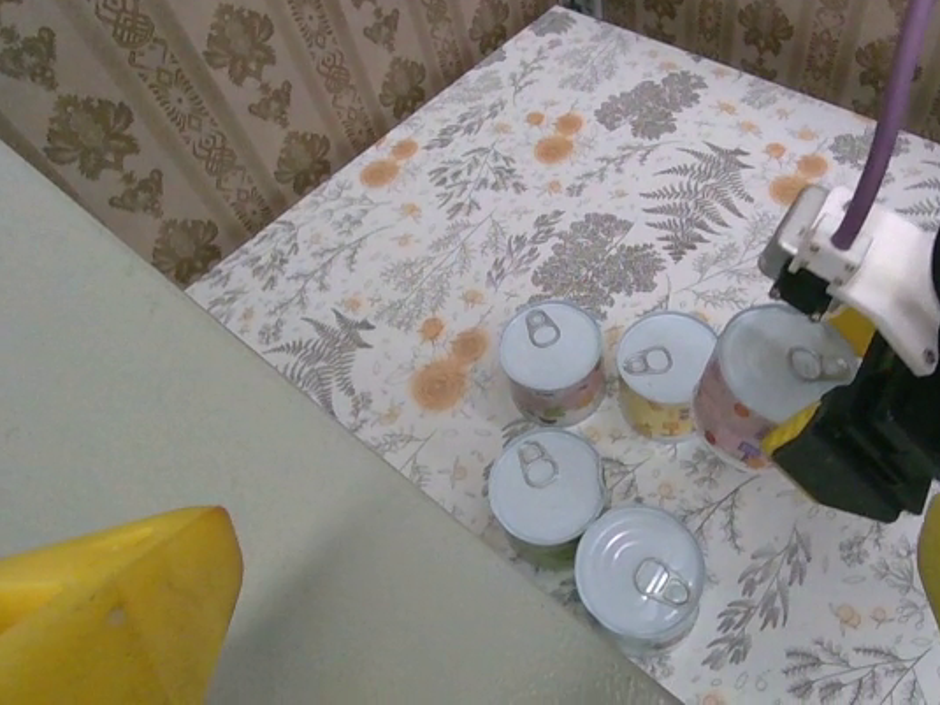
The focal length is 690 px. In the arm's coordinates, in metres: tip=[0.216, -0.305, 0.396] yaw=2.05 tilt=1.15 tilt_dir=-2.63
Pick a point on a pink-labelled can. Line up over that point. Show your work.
Pink-labelled can: pixel (775, 361)
Going straight down, the gripper lands at: (591, 595)
Offset right in the image ≈ 0.089 m
Offset up in the image ≈ 0.165 m
Image right, in the arm's axes = (cos(yaw), sin(yaw)) = (cos(2.05), sin(2.05)) = (-0.461, 0.887)
Image up, in the arm's axes = (-sin(yaw), cos(yaw)) = (-0.887, -0.461)
Move = offset right · image right + offset up · image up = 0.089 · (-0.461, 0.887) + 0.165 · (-0.887, -0.461) = (-0.187, 0.003) m
Target = tip + move = (0.216, -0.305) + (-0.187, 0.003) = (0.029, -0.302) m
Length of the move = √((-0.187)² + 0.003²) = 0.187 m
Lined up already (within 0.02 m)? 0.187 ≥ 0.02, so no
